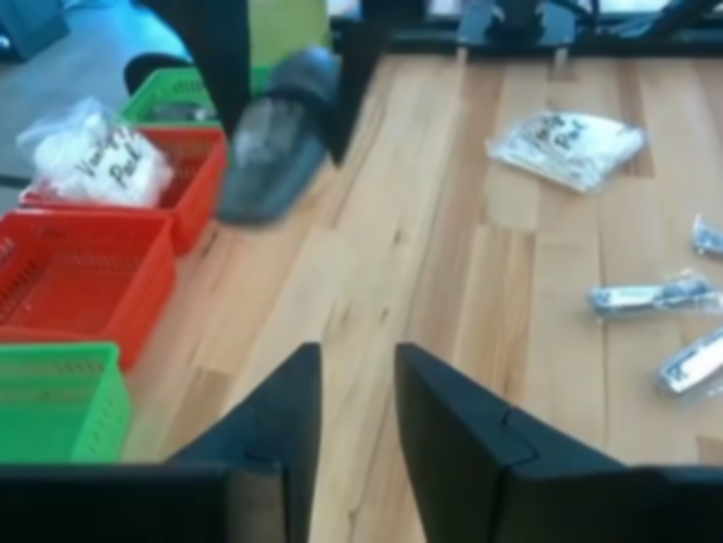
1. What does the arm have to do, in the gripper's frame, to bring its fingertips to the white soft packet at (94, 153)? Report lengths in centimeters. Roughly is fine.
left 20, up 1, forward 32
